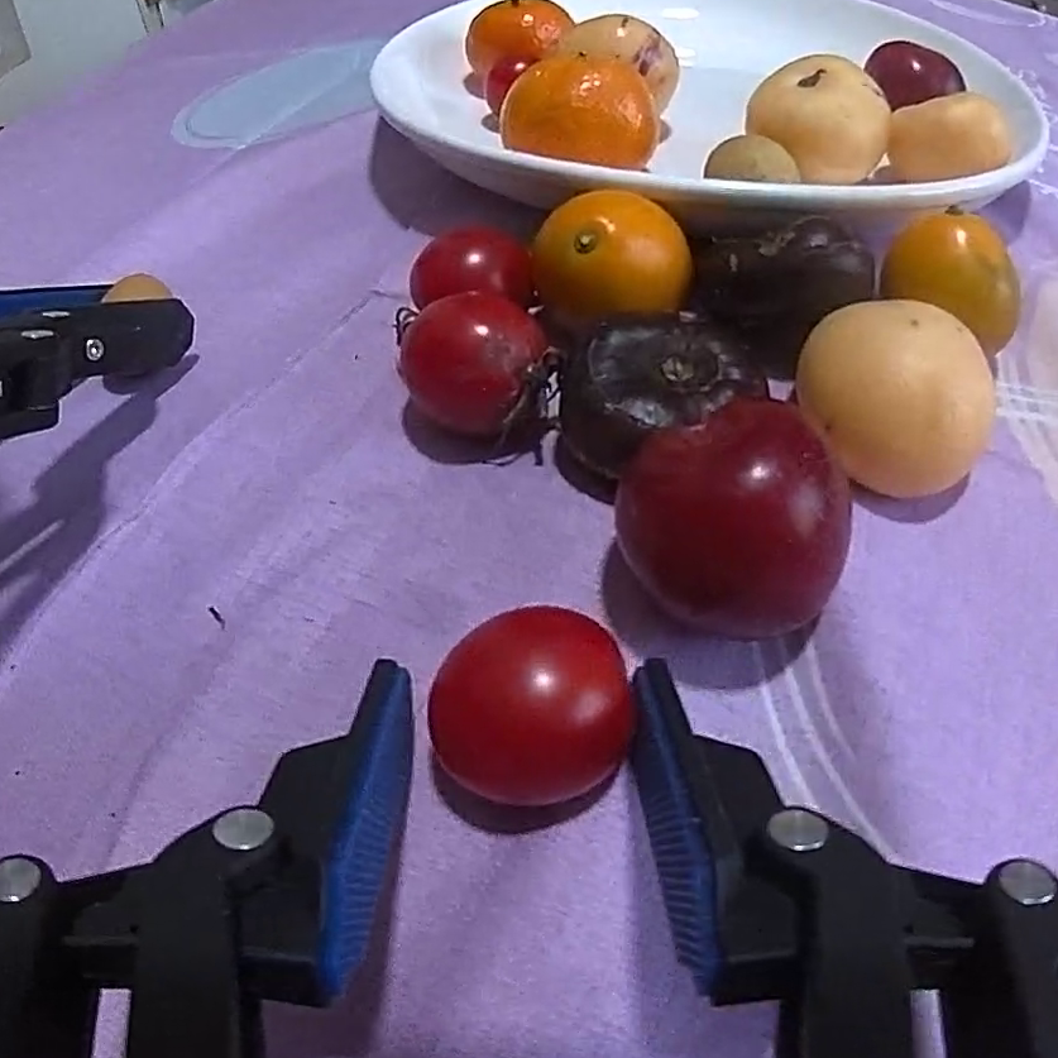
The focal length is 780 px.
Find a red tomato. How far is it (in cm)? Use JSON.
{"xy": [529, 705], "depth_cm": 10.7}
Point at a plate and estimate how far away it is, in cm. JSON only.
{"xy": [757, 14], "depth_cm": 32.1}
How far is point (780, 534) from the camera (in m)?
0.112
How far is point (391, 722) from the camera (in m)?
0.107
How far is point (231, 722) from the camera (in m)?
0.136
